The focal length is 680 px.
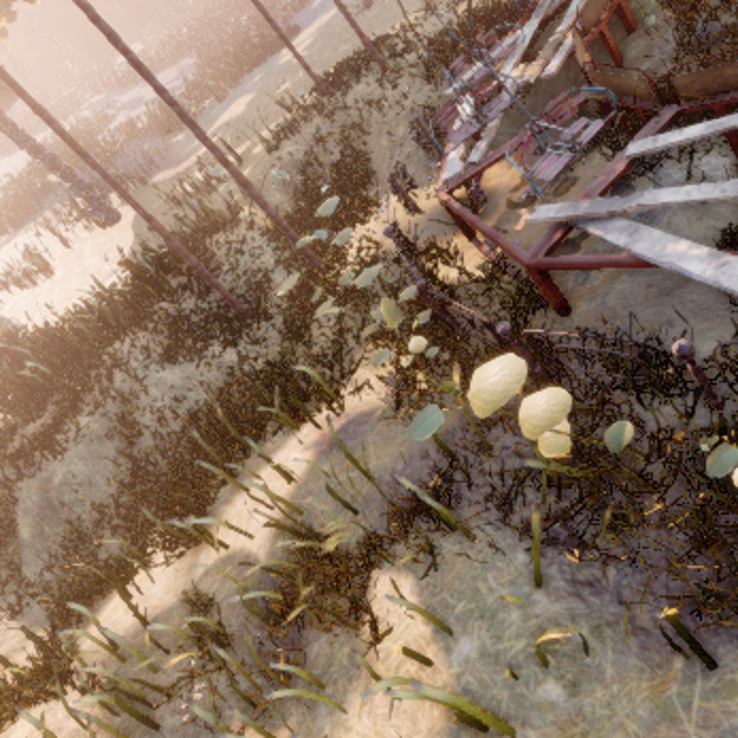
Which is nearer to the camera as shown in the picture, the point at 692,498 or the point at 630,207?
the point at 692,498

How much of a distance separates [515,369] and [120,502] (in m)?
10.1

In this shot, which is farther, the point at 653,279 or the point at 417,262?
the point at 417,262

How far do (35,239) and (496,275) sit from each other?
2449cm

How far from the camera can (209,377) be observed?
13490mm

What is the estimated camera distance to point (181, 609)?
9551mm

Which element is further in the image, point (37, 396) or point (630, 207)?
point (37, 396)

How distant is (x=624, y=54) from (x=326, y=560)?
9.67 m

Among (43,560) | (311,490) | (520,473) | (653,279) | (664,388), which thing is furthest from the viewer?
(43,560)

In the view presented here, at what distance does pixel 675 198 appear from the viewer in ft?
22.5

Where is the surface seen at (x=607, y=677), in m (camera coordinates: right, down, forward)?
(1.88, 2.43, 5.82)

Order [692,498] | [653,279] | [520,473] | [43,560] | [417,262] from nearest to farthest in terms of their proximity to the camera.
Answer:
[692,498], [520,473], [653,279], [417,262], [43,560]

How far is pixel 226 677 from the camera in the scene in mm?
8048

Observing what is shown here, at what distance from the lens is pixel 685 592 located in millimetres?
5789

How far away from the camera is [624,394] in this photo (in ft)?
22.5

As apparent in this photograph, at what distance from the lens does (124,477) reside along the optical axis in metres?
13.0

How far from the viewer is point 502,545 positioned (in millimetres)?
6853

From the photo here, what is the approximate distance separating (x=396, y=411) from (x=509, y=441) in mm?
2063

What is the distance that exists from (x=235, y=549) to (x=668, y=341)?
623 centimetres

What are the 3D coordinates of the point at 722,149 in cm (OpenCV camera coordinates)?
(433, -274, 840)

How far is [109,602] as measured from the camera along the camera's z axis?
11032 millimetres

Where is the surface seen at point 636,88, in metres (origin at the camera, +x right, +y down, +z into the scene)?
(3.37, -3.58, 8.49)

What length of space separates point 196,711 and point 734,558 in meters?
5.02
